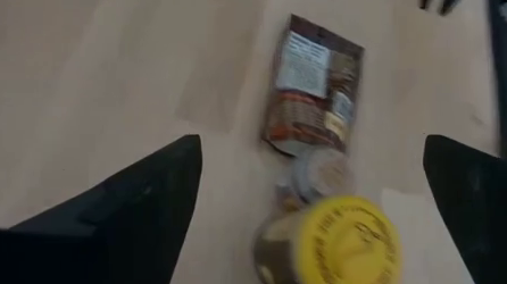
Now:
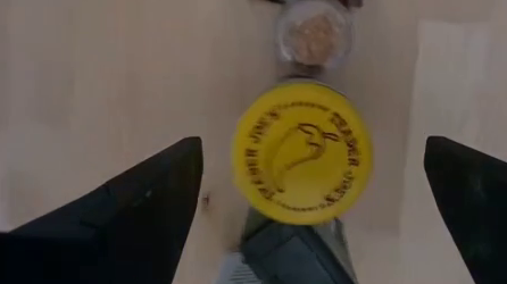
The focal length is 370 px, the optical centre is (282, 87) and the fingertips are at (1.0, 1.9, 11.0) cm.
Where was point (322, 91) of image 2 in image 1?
[366, 201]
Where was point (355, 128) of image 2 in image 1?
[390, 232]
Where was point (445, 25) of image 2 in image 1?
[400, 194]
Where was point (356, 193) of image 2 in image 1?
out of view
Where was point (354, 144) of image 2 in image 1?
[389, 243]
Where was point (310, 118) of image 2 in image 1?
[362, 219]
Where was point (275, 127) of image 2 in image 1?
[339, 223]
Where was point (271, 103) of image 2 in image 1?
[333, 205]
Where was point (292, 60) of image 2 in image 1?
[307, 193]
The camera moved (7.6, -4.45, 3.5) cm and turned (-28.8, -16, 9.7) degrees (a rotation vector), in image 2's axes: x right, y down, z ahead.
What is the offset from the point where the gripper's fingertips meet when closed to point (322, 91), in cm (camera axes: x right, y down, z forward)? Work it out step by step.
In image 1: (366, 201)
Lens distortion: small
Without the rotation = (366, 201) rotated by (28.8, 16, -9.7) degrees = (488, -15)
Parallax in x = 488 - 322 = 166 px
Pixels from centre = 488 - 282 = 206 px
Depth = (focal length · move right - pixels from centre · move ahead) / parallax = (370 · 7.6 - 206 · 3.5) / 166 = (2812 - 721) / 166 = 2091 / 166 = 12.6 cm
Right of the camera = (x - centre x) · depth / focal length = (322 - 282) · 12.6 / 370 = 1.4 cm
Down from the camera = (y - centre y) · depth / focal length = (91 - 87) · 12.6 / 370 = 0.1 cm
Offset = (right, down, depth) - fingertips = (1.4, 0.1, 12.6) - (1.0, 1.9, 11.0) = (0.4, -1.8, 1.6) cm
Between the fingers? no
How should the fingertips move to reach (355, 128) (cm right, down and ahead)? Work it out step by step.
In image 1: (390, 232)
Lens distortion: small
Without the rotation = (390, 232) rotated by (28.8, 16, -9.7) degrees = (516, 13)
Parallax in x = 516 - 355 = 161 px
Pixels from centre = 516 - 282 = 234 px
Depth = (focal length · move right - pixels from centre · move ahead) / parallax = (370 · 7.6 - 234 · 3.5) / 161 = (2812 - 819) / 161 = 1993 / 161 = 12.4 cm
Right of the camera = (x - centre x) · depth / focal length = (355 - 282) · 12.4 / 370 = 2.4 cm
Down from the camera = (y - centre y) · depth / focal length = (128 - 87) · 12.4 / 370 = 1.4 cm
Offset = (right, down, depth) - fingertips = (2.4, 1.4, 12.4) - (1.0, 1.9, 11.0) = (1.4, -0.5, 1.4) cm
Between the fingers? no
